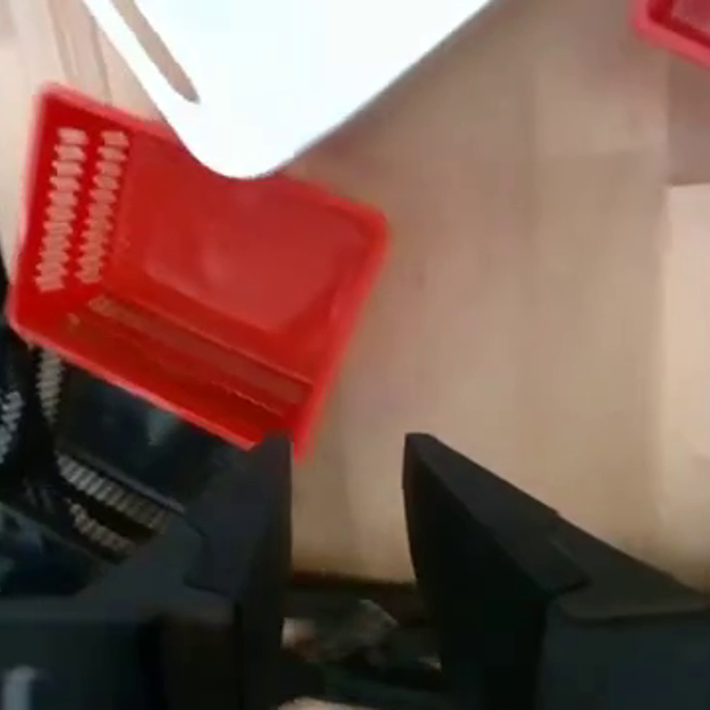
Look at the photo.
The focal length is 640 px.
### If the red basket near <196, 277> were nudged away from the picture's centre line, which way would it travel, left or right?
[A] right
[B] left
[B]

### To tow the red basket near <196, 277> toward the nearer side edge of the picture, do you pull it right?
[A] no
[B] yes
[A]

